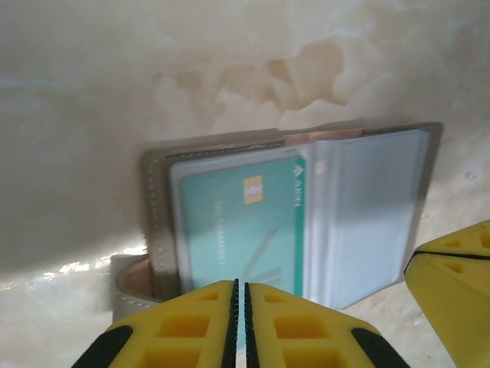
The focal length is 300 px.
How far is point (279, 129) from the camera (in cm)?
12.6
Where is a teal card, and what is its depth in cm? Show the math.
Pixel: (243, 211)
Endpoints: (239, 280), (243, 166)
Size in the image = √((243 − 239)² + (280 − 166)²) = 114 px
Real size ≈ 4.8 cm
Distance from the camera = focal length × real size / size in the image = 300 × 4.8 / 114 = 12.6 cm
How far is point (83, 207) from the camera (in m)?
0.100
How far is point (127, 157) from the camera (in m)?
0.102
